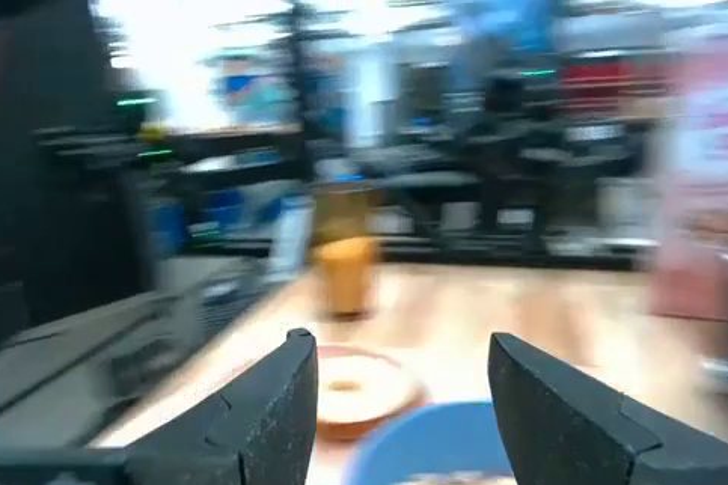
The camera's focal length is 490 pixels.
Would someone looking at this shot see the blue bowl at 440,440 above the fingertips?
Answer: No.
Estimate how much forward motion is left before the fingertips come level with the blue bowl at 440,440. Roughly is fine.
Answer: The blue bowl at 440,440 is 0.15 meters ahead.
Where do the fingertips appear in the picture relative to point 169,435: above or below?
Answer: In the picture, the fingertips are above point 169,435.
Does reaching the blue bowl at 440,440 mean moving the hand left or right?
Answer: Right, no doubt.
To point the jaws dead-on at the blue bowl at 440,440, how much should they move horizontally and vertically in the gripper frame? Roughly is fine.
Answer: It's 0.04 meters to the right and 0.15 meters down.
